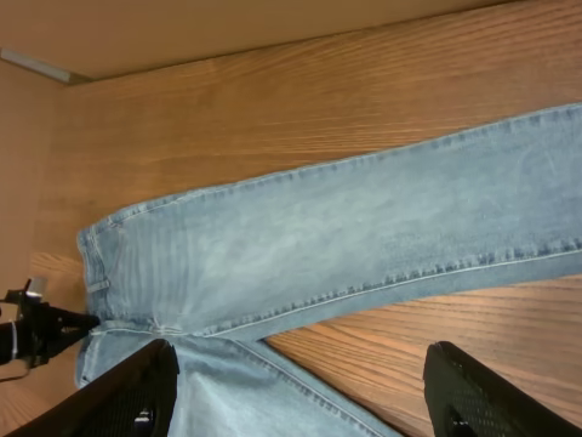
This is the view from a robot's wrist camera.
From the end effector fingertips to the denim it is 37.1 cm.
